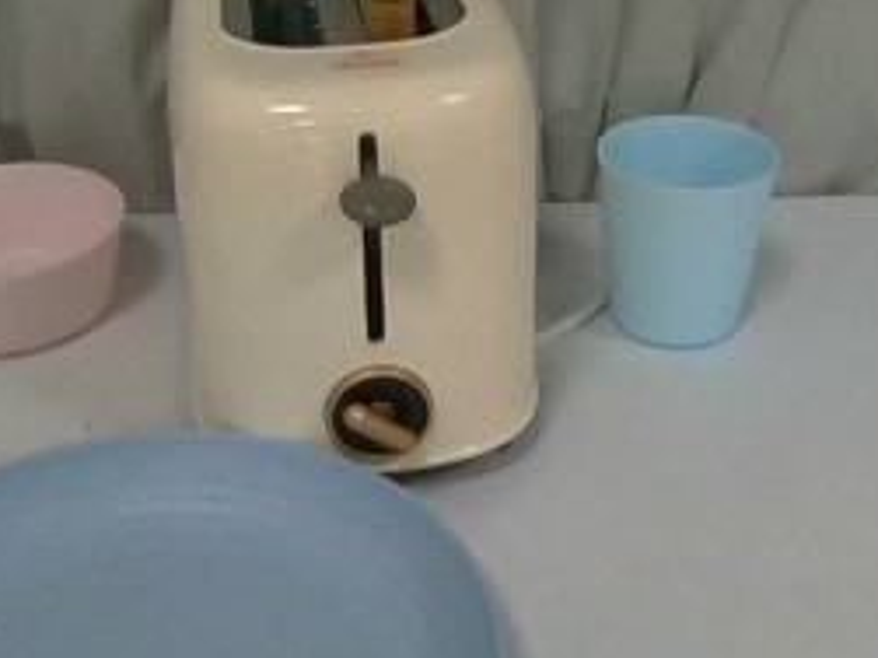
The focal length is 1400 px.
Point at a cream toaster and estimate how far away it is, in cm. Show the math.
Position in the image: (358, 180)
Opposite edges: (176, 196), (536, 196)
Span in the image = 536 - 176 = 360 px
Actual span ~ 12.7 cm
Distance = focal length * actual span / span in the image = 1400 * 12.7 / 360 = 49.4 cm
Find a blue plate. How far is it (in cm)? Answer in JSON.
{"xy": [236, 645], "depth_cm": 45.8}
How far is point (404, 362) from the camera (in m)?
0.495
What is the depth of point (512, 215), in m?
0.492
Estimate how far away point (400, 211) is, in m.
0.452
